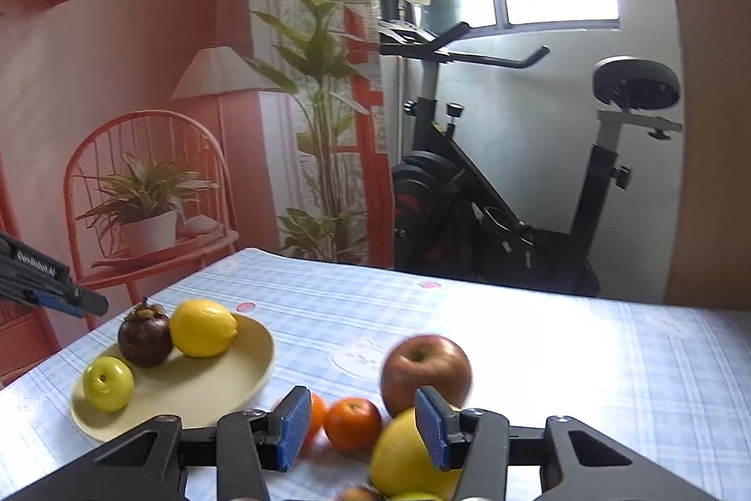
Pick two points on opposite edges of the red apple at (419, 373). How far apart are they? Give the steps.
Physical size ≈ 5.9 cm
Edges: (380, 380), (471, 365)
Apparent size = √((471 - 380)² + (380 - 365)²) = 92 px
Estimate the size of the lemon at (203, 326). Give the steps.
Physical size ≈ 5.4 cm
Edges: (203, 299), (203, 358)
Apparent size = 358 - 299 = 59 px
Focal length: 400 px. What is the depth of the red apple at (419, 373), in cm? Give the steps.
Depth = focal length × physical size / apparent size = 400 × 5.9 / 92 = 25.7 cm
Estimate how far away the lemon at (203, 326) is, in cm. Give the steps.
Depth = focal length × physical size / apparent size = 400 × 5.4 / 59 = 36.6 cm
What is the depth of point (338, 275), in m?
0.532
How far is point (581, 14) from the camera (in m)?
0.939
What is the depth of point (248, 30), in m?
0.805
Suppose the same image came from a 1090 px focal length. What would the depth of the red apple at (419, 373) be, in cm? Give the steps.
Depth = focal length × physical size / apparent size = 1090 × 5.9 / 92 = 69.9 cm
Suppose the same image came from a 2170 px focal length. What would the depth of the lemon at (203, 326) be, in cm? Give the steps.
Depth = focal length × physical size / apparent size = 2170 × 5.4 / 59 = 198.6 cm
